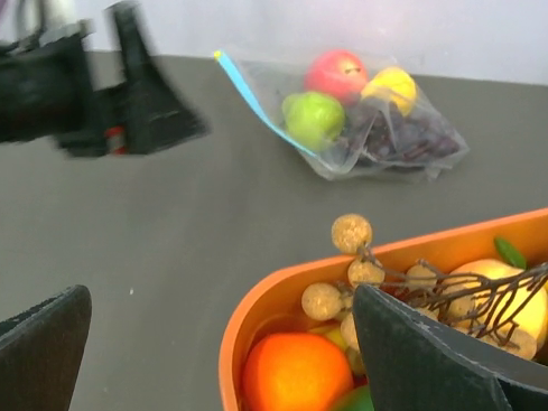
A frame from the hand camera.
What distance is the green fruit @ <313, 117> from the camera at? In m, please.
0.514 m
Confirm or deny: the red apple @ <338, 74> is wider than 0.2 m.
no
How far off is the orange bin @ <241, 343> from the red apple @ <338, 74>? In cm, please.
38.7 cm
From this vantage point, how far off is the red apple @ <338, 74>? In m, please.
0.541 m
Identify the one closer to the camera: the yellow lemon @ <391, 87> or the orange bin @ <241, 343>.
the orange bin
